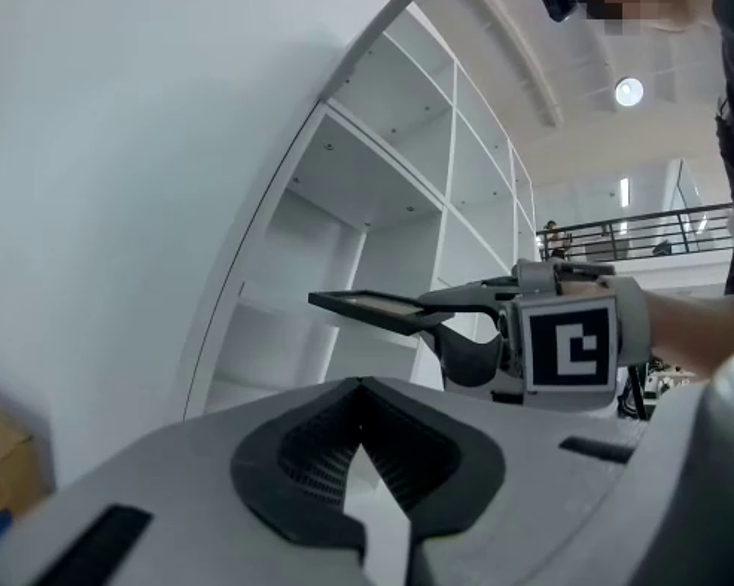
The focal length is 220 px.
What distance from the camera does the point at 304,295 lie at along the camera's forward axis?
1.578 feet

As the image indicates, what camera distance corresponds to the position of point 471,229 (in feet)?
1.452

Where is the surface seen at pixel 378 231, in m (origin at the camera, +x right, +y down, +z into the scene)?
(0.029, -0.146, 0.516)

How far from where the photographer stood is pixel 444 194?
392 millimetres

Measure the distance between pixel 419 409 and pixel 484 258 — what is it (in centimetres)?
55.3

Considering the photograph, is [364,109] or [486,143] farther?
[486,143]

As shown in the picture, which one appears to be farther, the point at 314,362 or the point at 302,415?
the point at 314,362

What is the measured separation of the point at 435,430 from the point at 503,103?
15.717 ft

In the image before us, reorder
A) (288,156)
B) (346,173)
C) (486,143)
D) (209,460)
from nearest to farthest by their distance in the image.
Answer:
(209,460)
(288,156)
(346,173)
(486,143)

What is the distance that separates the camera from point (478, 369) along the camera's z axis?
0.163 metres

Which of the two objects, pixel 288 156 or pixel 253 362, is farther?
pixel 253 362

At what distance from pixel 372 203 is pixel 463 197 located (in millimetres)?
536

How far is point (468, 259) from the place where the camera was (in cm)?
57.3

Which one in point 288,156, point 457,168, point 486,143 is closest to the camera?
point 288,156

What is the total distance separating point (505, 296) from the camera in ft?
0.598

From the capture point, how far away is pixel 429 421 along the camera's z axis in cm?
7.3

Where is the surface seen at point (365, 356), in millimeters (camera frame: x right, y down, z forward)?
(-2, 118, 414)

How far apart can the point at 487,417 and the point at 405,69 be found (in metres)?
0.641

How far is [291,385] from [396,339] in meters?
0.287

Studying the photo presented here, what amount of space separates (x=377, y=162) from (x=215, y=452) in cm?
35.4

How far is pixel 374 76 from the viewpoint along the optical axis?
410 mm

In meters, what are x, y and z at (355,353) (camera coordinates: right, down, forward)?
(-0.023, 0.119, 0.439)

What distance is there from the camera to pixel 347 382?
0.105 meters
